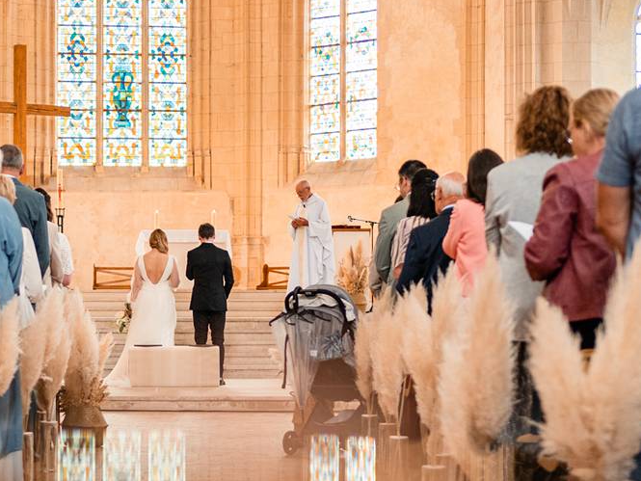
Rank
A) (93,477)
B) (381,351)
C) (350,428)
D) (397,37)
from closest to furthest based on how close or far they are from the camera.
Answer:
(93,477) → (381,351) → (350,428) → (397,37)

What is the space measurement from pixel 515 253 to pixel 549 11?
12.4 metres

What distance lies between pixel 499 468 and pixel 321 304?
3.66 m

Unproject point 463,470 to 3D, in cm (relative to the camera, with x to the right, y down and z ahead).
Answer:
(33, 54, 375)

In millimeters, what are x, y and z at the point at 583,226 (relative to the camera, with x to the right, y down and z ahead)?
(725, -38, 4497)

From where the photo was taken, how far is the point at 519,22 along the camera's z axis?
685 inches

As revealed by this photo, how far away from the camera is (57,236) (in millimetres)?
9897

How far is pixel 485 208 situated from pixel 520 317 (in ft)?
1.65

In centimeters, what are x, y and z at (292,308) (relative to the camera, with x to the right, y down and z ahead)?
(-13, 31, 732)

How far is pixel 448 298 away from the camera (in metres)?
4.48

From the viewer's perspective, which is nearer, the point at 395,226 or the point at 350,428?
the point at 350,428

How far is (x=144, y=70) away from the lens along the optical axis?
883 inches

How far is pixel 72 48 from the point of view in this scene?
22.3 metres

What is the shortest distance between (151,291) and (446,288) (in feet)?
31.3

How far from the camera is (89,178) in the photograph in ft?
72.5

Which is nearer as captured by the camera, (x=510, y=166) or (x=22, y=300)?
(x=510, y=166)

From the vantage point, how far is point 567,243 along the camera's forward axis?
4.53 metres

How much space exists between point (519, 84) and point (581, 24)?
882 millimetres

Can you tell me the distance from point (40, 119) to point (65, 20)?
5.41 feet

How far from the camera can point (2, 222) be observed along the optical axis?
245 inches

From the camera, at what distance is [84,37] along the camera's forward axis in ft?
73.3

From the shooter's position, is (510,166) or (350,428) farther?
(350,428)

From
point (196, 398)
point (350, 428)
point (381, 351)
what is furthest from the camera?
point (196, 398)
